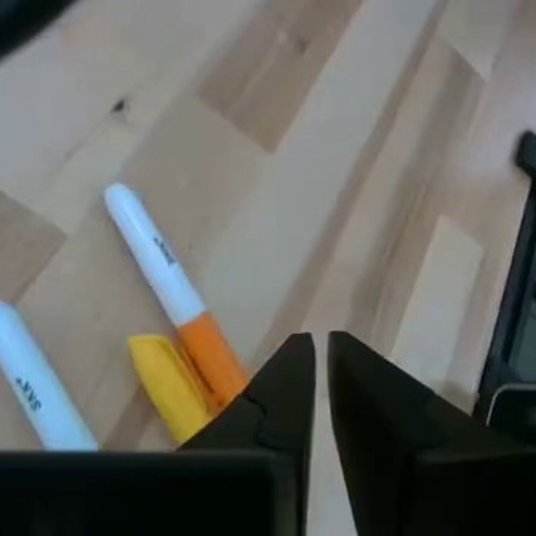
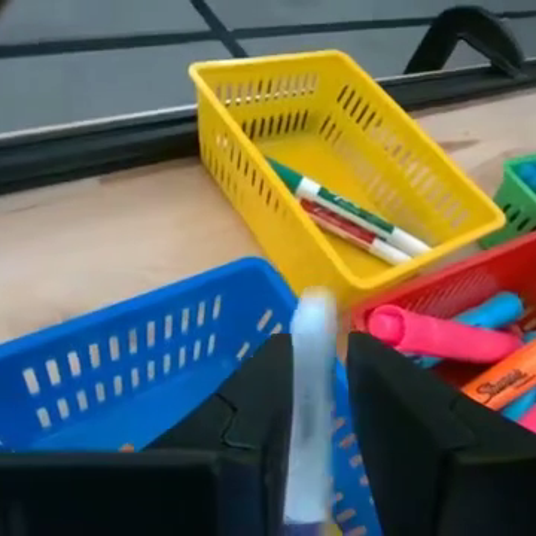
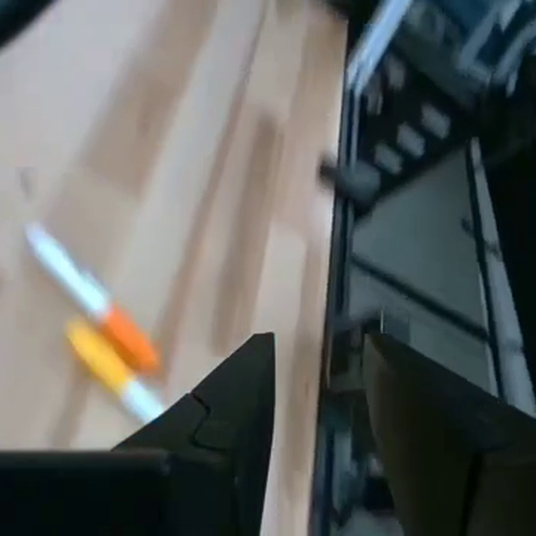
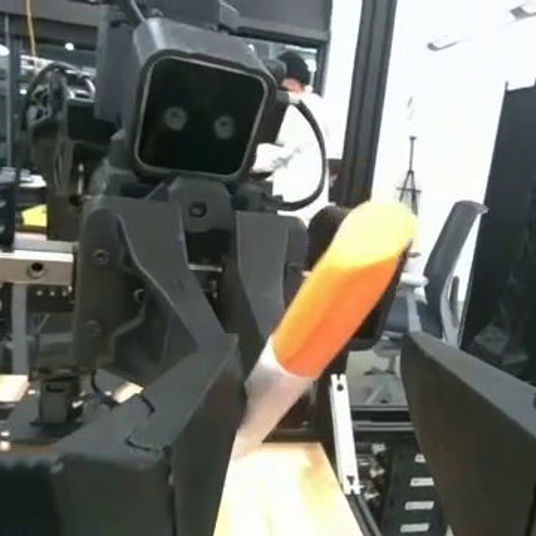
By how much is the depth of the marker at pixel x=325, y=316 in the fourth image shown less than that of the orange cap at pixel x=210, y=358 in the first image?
6cm
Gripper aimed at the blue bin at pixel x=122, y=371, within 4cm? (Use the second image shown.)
no
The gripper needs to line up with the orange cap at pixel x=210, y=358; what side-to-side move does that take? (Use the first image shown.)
left 3cm
